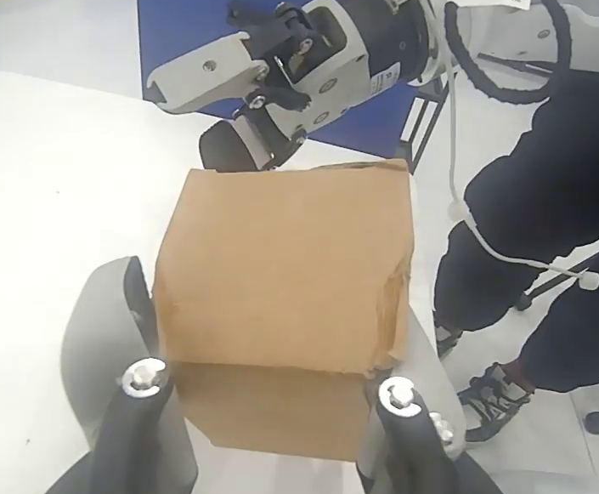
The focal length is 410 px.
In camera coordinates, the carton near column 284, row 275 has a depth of 4 inches.
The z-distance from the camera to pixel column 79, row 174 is 15 inches.
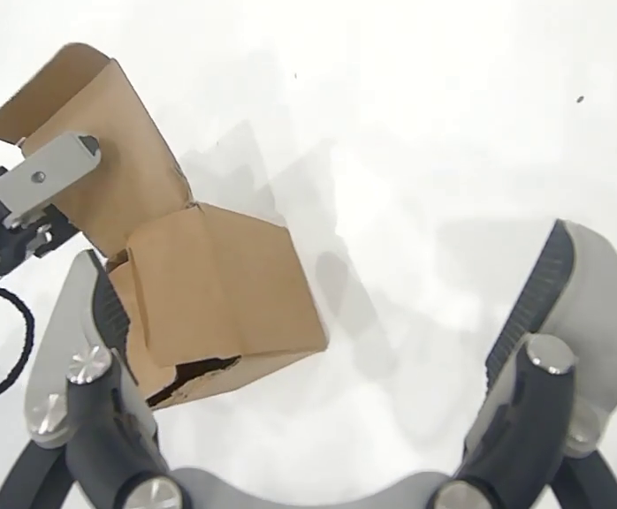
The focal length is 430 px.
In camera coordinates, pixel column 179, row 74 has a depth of 13 inches.
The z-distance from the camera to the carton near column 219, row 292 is 7 inches.
